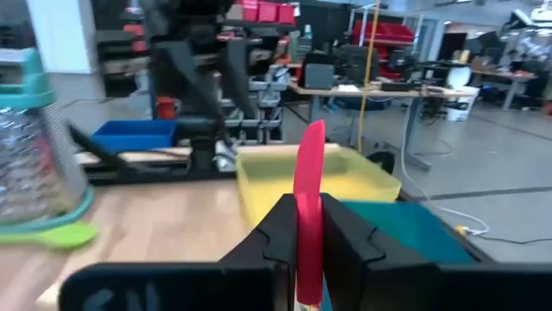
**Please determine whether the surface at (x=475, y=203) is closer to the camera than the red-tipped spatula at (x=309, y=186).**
No.

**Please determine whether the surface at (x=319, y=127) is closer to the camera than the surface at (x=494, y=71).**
Yes.

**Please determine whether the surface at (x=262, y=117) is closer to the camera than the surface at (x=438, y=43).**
Yes.

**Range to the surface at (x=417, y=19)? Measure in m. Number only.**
4.61

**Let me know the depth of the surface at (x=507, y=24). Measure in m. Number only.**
4.50

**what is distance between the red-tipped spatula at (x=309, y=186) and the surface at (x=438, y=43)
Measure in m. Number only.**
5.69

